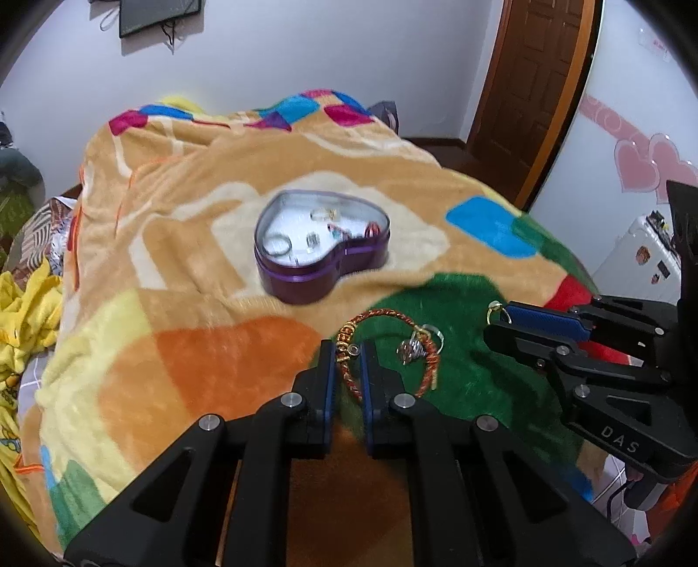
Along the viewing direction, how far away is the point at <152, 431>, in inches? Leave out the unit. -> 3.1
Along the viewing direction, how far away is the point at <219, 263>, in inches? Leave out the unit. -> 7.6
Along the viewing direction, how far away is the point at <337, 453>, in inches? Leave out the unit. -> 4.0
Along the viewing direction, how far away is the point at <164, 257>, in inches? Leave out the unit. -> 7.2
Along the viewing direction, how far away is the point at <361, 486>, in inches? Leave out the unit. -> 3.7
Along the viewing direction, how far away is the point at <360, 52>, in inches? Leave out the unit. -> 43.0
